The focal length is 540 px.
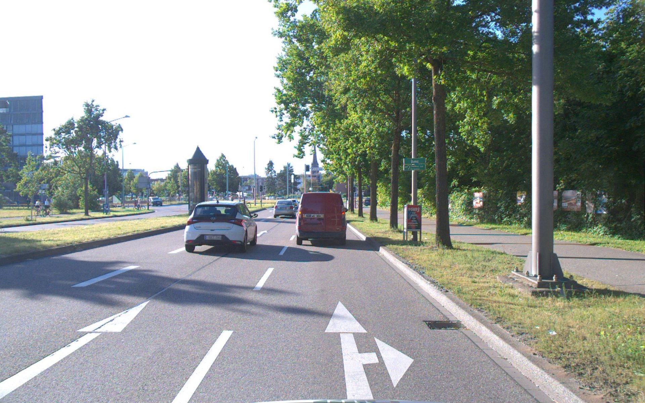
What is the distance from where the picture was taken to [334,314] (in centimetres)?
741

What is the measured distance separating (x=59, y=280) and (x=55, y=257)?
14.5ft

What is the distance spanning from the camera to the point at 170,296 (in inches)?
338

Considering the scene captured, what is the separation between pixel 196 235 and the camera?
14.7 meters

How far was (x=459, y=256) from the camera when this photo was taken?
12.9 metres

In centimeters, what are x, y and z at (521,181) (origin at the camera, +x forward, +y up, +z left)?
(2604, 78, -932)

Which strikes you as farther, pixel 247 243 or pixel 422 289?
pixel 247 243

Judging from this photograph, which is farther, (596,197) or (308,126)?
(308,126)

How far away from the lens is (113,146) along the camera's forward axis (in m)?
54.5

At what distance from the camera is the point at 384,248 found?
16.0 metres

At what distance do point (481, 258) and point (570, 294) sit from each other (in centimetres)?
469

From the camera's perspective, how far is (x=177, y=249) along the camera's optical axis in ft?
55.3

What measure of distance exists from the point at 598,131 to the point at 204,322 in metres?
15.6

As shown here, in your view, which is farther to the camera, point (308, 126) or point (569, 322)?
point (308, 126)

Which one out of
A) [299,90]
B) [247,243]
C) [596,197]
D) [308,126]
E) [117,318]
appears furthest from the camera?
[308,126]

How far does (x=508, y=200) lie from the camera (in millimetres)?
27526

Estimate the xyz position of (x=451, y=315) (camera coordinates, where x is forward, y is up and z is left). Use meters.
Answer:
(7.36, -1.52, -1.68)

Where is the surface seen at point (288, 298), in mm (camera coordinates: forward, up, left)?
(8524, -1507, 619)

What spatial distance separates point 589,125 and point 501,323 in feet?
47.7

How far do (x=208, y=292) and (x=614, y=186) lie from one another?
49.3 feet

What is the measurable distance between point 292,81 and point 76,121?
2902 centimetres

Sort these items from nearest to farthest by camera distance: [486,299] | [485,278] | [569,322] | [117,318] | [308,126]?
[569,322]
[117,318]
[486,299]
[485,278]
[308,126]

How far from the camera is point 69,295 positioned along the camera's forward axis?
28.4 ft
